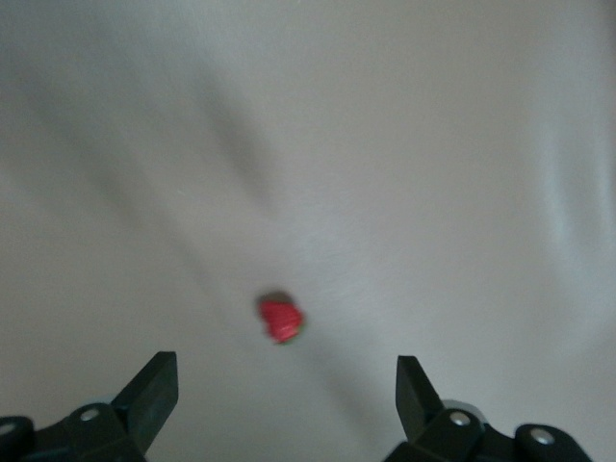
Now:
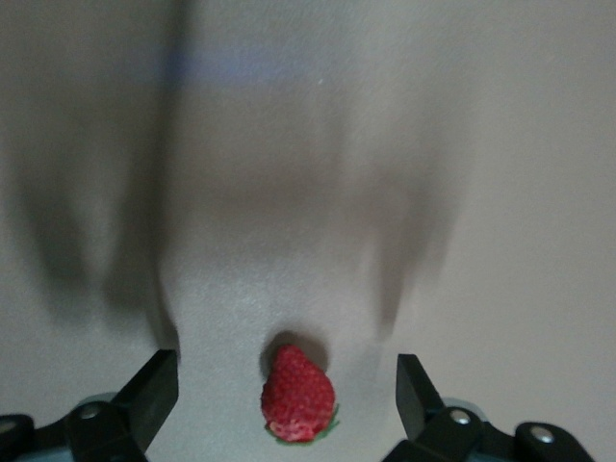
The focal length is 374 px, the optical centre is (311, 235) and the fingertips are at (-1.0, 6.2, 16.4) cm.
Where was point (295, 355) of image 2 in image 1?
[278, 306]
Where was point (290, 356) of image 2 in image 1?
[274, 307]
